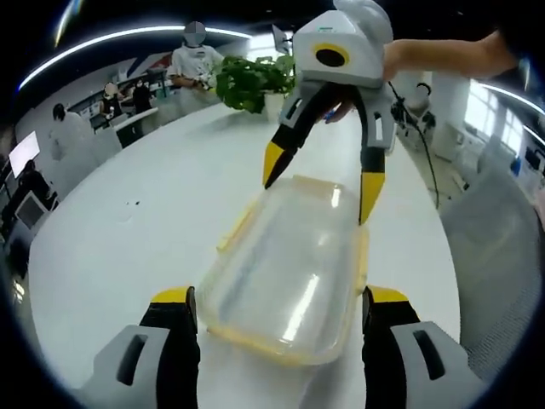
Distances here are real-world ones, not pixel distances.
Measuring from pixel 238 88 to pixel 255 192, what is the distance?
47.7cm

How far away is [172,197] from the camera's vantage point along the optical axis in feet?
1.00

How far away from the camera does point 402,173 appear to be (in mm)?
363

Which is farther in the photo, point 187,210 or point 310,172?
point 310,172

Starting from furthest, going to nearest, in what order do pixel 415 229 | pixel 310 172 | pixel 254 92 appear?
pixel 254 92
pixel 310 172
pixel 415 229

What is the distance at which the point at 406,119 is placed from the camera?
2307 mm

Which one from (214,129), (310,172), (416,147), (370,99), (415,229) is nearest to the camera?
(370,99)

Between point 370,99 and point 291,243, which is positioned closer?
point 370,99

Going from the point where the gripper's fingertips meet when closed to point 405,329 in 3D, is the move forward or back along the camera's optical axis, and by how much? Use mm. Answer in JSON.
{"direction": "back", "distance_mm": 76}

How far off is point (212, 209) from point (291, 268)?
0.16m

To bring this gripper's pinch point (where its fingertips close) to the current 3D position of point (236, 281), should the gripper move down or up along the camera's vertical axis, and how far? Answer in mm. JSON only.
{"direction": "down", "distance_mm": 30}

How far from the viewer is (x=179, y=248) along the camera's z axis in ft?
0.72

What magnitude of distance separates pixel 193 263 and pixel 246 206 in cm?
12.1

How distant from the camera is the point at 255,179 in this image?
34.1 centimetres

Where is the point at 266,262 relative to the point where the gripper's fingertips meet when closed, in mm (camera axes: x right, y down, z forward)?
(-10, 14, 68)

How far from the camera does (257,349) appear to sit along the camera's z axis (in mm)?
119

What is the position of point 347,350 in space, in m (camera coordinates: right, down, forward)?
(0.068, 0.141, 0.122)

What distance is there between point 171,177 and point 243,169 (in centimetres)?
17.4

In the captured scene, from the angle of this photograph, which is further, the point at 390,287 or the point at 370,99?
the point at 390,287

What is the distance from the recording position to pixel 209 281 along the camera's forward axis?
17.6cm

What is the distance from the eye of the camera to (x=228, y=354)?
12.4 cm

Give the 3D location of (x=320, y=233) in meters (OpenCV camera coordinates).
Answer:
(0.053, 0.036, 0.218)

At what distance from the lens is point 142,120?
2196mm

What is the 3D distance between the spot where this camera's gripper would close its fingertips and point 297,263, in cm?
7.3

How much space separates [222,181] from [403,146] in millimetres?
609

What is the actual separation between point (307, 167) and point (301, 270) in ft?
0.79

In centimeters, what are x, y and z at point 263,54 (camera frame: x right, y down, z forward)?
(-39.3, -410.1, 364.7)
